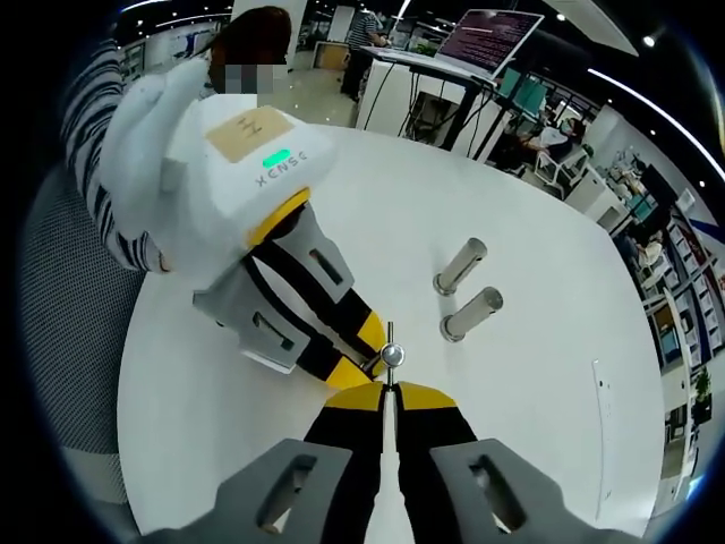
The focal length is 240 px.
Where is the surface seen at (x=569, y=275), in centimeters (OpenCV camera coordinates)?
(33.8, -0.2, 32.2)

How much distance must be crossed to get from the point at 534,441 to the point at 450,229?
0.884 ft

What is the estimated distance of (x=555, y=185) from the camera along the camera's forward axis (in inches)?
90.49

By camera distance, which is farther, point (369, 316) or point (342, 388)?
point (369, 316)

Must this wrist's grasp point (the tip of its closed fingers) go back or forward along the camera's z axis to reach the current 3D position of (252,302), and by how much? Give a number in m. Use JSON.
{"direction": "back", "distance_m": 0.020}

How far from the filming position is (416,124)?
2.082 meters

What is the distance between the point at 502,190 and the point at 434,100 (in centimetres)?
212.6

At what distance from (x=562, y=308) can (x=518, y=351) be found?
137mm

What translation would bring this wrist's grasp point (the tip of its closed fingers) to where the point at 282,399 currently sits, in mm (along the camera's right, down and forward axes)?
(-71, 26, 21)

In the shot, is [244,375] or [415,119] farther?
[415,119]

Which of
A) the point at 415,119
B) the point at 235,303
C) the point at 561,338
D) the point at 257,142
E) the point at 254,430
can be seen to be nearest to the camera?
the point at 257,142

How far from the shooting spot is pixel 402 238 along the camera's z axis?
258 millimetres

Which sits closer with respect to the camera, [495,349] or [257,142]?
[257,142]

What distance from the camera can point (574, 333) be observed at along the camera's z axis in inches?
9.92

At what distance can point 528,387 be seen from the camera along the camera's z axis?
0.635 ft

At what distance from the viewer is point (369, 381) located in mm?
146

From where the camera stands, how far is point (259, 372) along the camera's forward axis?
0.499ft

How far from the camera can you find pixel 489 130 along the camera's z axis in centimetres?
136.3

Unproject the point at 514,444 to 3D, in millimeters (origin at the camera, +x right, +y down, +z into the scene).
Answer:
(131, 159, 157)

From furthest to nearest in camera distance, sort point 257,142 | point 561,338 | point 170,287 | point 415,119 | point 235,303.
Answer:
1. point 415,119
2. point 561,338
3. point 170,287
4. point 235,303
5. point 257,142

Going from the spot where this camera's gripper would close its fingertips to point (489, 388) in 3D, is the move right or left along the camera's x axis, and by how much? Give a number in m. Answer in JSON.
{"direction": "right", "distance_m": 0.100}

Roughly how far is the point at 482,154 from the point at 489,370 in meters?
2.086

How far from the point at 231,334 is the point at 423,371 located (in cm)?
15.7

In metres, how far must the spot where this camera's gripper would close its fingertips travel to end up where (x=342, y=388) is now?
0.026

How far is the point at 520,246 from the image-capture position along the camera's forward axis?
1.035ft

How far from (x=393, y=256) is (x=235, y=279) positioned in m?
0.166

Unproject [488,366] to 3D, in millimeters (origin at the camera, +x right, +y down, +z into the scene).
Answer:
(106, 84, 198)
